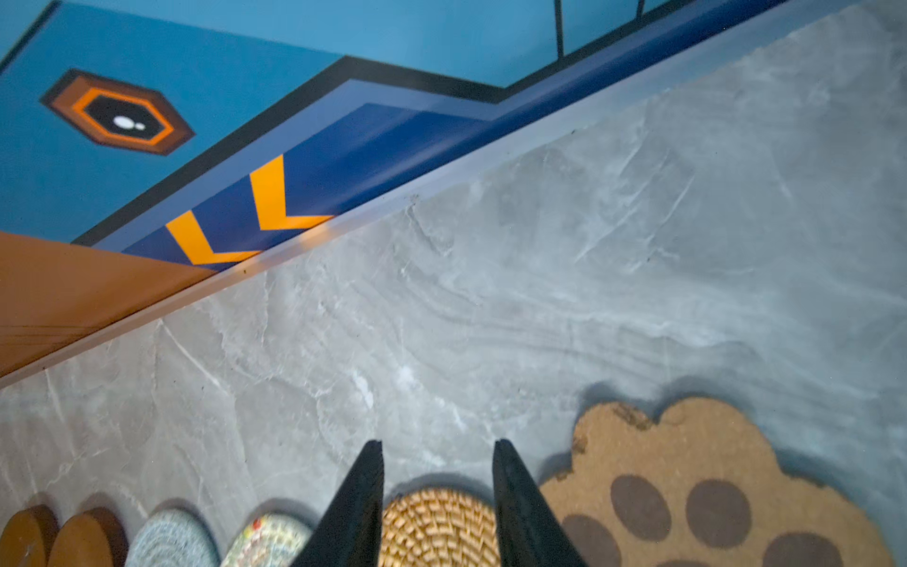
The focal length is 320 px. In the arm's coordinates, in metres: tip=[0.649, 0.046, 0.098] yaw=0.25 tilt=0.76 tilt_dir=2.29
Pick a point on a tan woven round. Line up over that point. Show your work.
Tan woven round: pixel (436, 524)
Spot straight below the gripper: (499, 407)
Error right in the image ~ -0.035 m
Error up in the image ~ -0.056 m
Image right, in the arm's axes = (cos(yaw), sin(yaw)) = (cos(0.25), sin(0.25)) = (0.969, 0.247)
Image up, in the arm's axes = (-sin(yaw), cos(yaw)) = (-0.247, 0.969)
Move = error right * image right + error up * image up = -0.035 * (0.969, 0.247) + (-0.056) * (-0.247, 0.969) = (-0.020, -0.063) m
Goal = tip + move = (0.649, 0.046) + (-0.020, -0.063) = (0.629, -0.017) m
Length of the move = sqrt((-0.020)**2 + (-0.063)**2) = 0.066 m
Already lined up (within 0.02 m)? 0.066 >= 0.02, so no
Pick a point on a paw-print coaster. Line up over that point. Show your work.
Paw-print coaster: pixel (675, 493)
Spot straight below the gripper: (499, 407)
Error right in the image ~ 0.073 m
Error up in the image ~ -0.026 m
Image right, in the arm's axes = (cos(yaw), sin(yaw)) = (cos(0.25), sin(0.25)) = (0.969, 0.247)
Image up, in the arm's axes = (-sin(yaw), cos(yaw)) = (-0.247, 0.969)
Move = error right * image right + error up * image up = 0.073 * (0.969, 0.247) + (-0.026) * (-0.247, 0.969) = (0.077, -0.007) m
Goal = tip + move = (0.649, 0.046) + (0.077, -0.007) = (0.726, 0.039) m
Length of the move = sqrt(0.077**2 + (-0.007)**2) = 0.077 m
Already lined up (within 0.02 m)? 0.077 >= 0.02, so no
